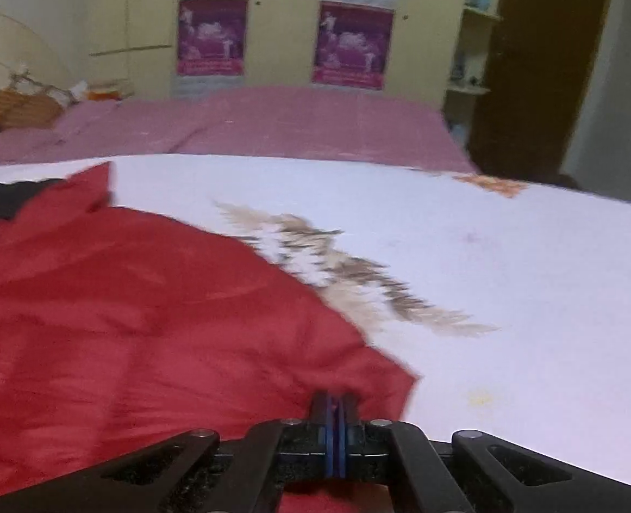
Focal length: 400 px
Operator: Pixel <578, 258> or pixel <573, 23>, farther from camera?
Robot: Pixel <573, 23>.
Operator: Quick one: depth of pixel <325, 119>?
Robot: 1.37m.
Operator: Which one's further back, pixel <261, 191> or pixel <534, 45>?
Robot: Pixel <534, 45>.
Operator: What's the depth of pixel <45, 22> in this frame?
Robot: 1.43m.
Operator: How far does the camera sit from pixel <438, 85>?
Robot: 2.06m.
